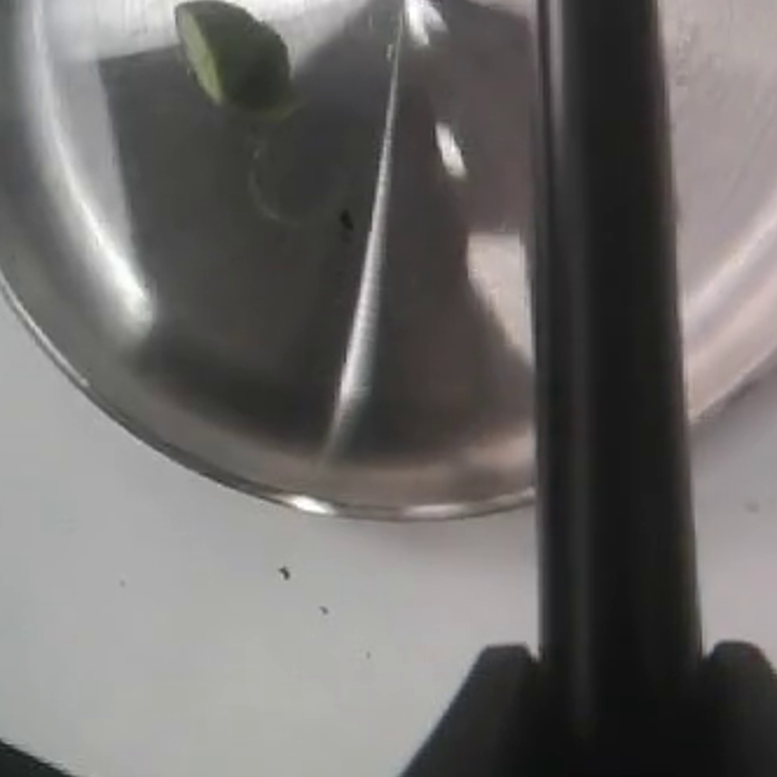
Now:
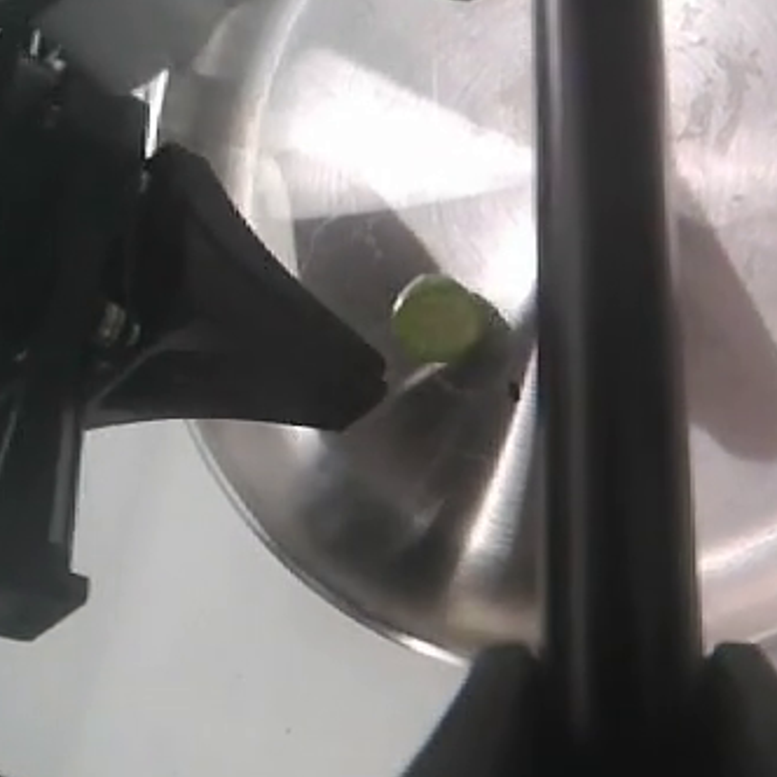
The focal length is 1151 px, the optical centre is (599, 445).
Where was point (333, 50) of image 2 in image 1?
out of view
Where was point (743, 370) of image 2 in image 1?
hidden
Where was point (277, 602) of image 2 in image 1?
[107, 451]
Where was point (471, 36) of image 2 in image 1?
out of view
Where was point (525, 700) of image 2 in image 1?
on the gripper
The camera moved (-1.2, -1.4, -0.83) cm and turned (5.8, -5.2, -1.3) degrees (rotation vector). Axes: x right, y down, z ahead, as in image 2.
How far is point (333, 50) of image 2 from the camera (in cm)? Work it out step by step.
Same point in image 1: out of view, so can't triangulate
Estimated depth ~ 33.8 cm
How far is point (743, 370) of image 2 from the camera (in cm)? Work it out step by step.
Same point in image 1: hidden, so can't triangulate
Estimated depth ~ 28.7 cm
